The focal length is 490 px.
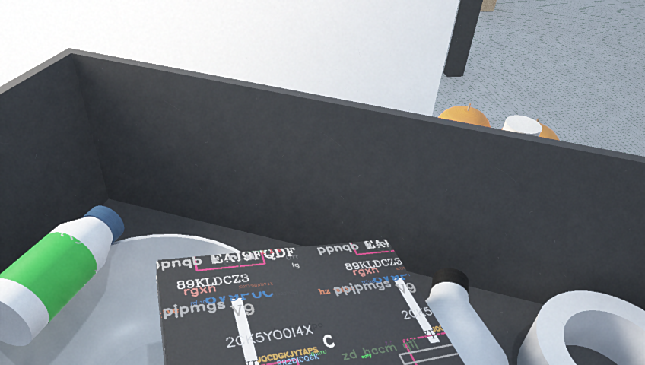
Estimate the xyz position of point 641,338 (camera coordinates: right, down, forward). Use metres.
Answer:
(0.252, 0.123, 0.390)

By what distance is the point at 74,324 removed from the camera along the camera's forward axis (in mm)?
382

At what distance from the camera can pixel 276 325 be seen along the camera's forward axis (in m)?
0.289

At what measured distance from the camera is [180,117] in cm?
44.4

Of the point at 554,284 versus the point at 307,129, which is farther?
the point at 554,284

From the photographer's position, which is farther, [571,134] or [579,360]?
[571,134]

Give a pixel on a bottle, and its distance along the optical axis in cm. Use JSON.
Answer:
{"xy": [54, 273], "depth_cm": 32.2}

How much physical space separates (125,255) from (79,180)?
12.6 centimetres

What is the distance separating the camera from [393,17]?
0.840m

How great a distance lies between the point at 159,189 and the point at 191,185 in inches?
1.58

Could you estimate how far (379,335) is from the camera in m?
0.297

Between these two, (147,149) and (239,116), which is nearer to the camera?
(239,116)

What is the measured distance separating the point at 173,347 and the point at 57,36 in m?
0.649

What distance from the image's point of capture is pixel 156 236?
1.328 feet

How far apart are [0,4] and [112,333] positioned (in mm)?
559

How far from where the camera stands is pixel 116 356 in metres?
0.386

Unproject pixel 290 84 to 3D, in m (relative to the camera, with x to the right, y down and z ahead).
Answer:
(-0.057, -0.173, 0.875)

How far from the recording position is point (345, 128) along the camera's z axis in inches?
15.97
